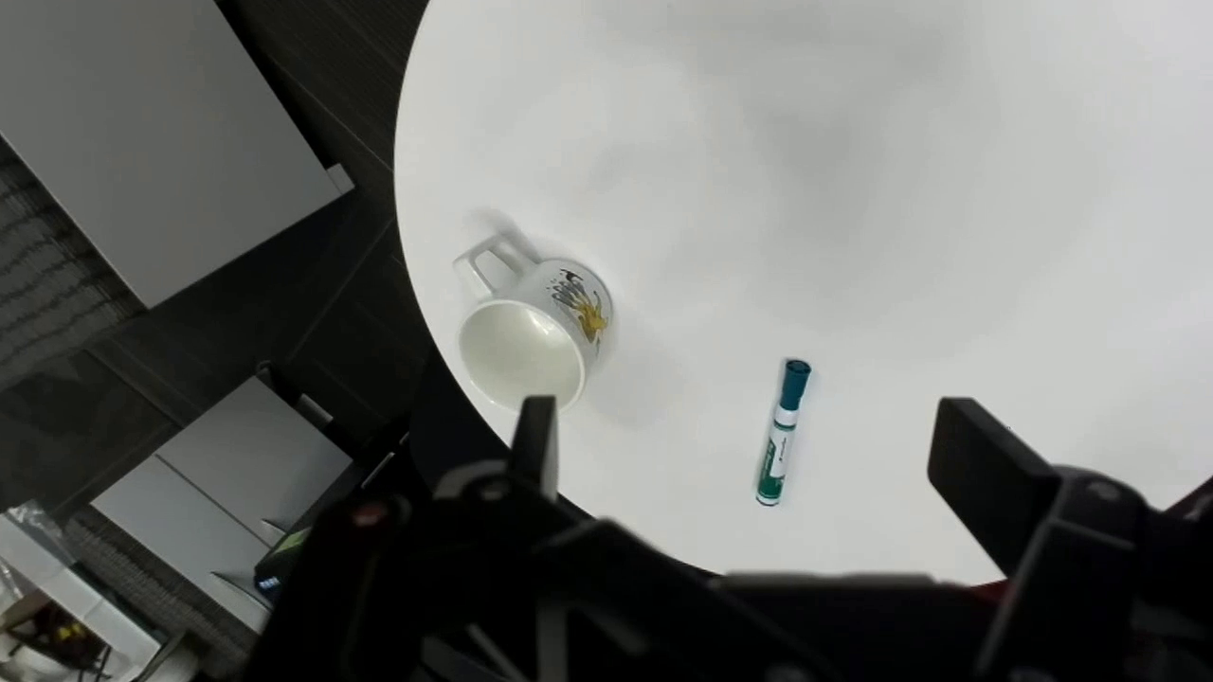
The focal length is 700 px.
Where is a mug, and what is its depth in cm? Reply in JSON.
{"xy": [536, 309], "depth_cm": 44.4}
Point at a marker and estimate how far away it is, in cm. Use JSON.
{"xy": [798, 367], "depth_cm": 49.8}
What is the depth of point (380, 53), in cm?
122.3
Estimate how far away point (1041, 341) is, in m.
0.444
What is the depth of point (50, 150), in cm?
91.9
